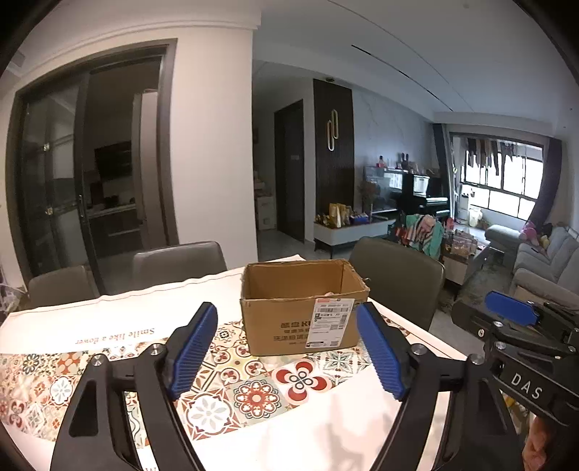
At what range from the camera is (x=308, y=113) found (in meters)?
2.544

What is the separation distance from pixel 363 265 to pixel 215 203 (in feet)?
3.757

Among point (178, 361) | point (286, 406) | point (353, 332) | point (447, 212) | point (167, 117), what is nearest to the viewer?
point (178, 361)

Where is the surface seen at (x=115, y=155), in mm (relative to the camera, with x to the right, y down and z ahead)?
(-2700, -1436, 2525)

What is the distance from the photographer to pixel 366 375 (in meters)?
0.358

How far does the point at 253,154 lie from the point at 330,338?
424.4 cm

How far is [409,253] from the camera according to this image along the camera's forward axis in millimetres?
609

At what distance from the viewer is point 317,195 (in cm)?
275.1

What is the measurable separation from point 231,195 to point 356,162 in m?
2.159

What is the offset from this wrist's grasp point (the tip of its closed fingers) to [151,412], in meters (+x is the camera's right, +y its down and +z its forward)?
(-0.044, 0.020, -0.083)

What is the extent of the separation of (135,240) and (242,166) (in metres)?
2.436

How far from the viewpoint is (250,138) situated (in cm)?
147.4

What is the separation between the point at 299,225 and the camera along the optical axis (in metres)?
3.357

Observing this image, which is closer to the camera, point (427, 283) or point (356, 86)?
point (427, 283)

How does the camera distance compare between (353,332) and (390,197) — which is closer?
(353,332)

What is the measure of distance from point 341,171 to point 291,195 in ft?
2.938

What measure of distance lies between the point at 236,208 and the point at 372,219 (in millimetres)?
2103

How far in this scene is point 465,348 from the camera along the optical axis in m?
1.116

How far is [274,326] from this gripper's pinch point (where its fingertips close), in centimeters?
28.4

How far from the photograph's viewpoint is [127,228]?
9.006 feet

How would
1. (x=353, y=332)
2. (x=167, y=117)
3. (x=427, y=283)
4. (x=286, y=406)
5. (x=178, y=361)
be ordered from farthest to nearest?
(x=167, y=117)
(x=427, y=283)
(x=353, y=332)
(x=286, y=406)
(x=178, y=361)

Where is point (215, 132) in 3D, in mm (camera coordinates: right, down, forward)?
(-490, -789, 1342)

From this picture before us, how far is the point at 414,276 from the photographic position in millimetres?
575

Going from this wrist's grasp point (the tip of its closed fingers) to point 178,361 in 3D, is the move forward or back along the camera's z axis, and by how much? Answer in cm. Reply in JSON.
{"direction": "back", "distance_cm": 5.6}

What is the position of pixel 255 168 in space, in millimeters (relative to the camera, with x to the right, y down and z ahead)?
(-618, -1542, 4175)

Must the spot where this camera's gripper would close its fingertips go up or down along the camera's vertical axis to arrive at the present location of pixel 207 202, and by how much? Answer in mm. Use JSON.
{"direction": "up", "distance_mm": 345}

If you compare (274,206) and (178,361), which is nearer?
(178,361)
